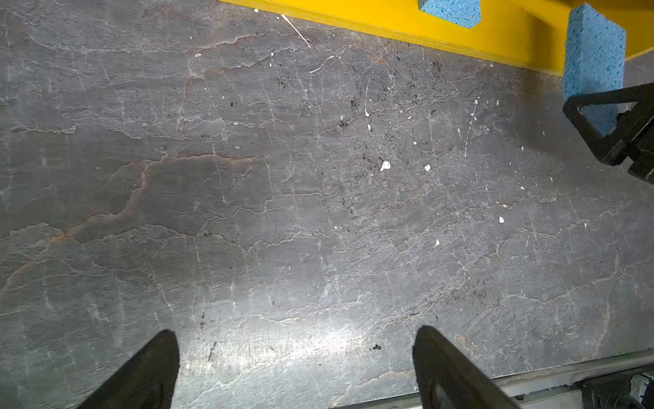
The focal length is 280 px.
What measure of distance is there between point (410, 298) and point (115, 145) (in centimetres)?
27.2

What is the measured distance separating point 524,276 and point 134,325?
38.4cm

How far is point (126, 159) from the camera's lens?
7.20 inches

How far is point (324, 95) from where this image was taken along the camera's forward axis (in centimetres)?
25.6

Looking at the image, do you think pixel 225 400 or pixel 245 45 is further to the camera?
pixel 245 45

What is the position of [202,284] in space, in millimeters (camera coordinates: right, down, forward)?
(-91, 54, 197)

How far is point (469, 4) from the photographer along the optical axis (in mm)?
316

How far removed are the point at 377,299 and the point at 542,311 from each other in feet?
0.714

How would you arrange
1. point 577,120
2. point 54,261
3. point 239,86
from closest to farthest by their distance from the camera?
point 54,261 → point 239,86 → point 577,120

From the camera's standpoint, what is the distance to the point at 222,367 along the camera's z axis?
0.650ft

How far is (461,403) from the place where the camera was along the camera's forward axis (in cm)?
7.8

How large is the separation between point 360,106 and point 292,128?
7.6 centimetres

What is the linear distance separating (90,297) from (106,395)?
14.7 cm

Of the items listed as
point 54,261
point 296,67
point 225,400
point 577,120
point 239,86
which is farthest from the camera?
point 577,120

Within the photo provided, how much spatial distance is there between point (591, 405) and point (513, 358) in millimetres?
120

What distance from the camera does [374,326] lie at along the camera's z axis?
254 millimetres

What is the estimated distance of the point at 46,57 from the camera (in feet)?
0.547

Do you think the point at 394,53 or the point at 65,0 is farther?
the point at 394,53

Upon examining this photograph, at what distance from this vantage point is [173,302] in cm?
18.8

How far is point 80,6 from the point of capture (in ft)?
0.583

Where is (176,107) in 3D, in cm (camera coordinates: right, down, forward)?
(-11.5, -7.0, 20.0)

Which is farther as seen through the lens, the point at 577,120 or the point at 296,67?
the point at 577,120

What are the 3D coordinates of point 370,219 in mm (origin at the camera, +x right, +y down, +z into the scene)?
(39, 12, 264)
